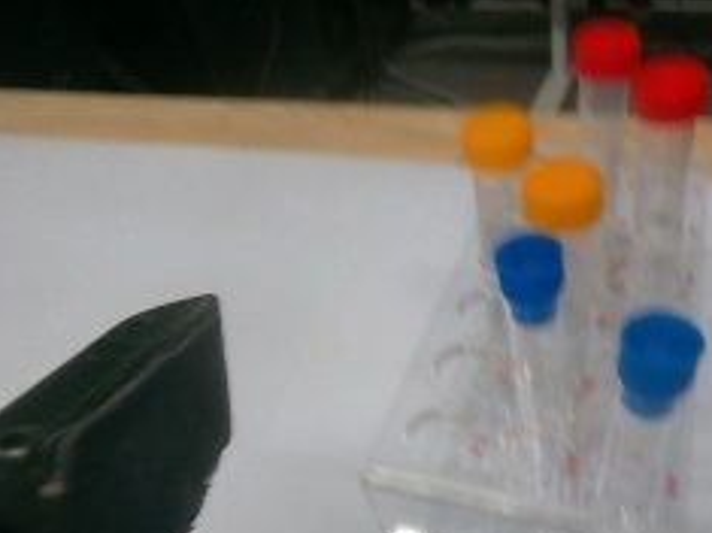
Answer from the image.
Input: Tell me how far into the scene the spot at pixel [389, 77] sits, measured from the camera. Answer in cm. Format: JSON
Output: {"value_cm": 189.2}
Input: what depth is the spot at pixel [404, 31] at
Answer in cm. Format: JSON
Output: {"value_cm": 207.1}
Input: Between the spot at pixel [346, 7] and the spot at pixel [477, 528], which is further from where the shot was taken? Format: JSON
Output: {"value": "spot at pixel [346, 7]"}
